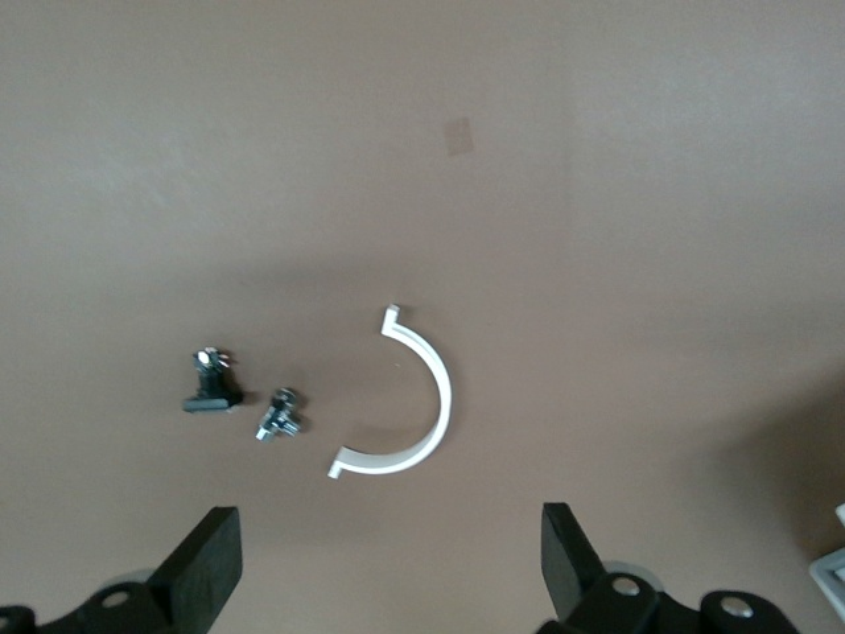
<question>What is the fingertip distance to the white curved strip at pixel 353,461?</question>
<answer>0.39 meters away.</answer>
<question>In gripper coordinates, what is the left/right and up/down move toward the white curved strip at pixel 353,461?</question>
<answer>The gripper should go 0.07 meters left and 0.12 meters down.</answer>
